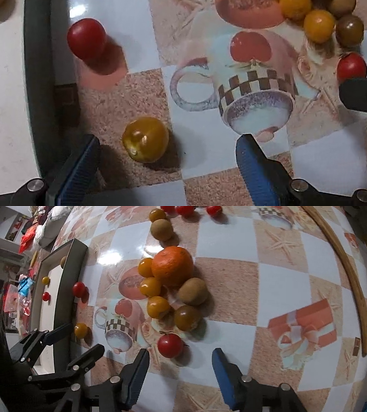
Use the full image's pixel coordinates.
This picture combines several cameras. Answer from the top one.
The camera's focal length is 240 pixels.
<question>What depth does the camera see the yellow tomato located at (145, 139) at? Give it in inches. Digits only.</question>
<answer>4</answer>
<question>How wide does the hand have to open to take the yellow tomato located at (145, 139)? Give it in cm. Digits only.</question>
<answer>2</answer>
